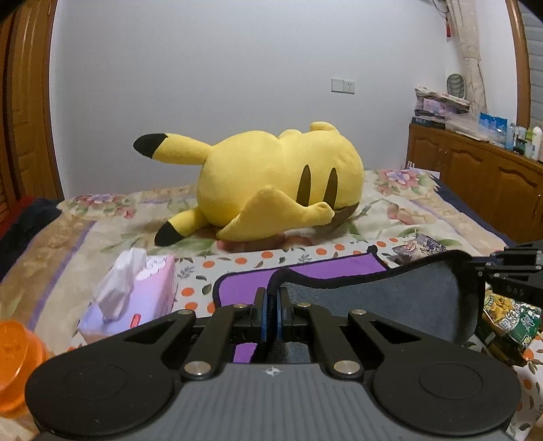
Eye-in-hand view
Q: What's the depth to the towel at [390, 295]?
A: 8.4 in
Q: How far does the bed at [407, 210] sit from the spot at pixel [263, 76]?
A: 46.8 in
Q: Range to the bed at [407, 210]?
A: 27.4 in
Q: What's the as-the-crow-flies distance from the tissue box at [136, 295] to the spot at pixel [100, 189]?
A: 62.9 in
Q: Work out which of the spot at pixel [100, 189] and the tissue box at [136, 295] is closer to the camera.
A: the tissue box at [136, 295]
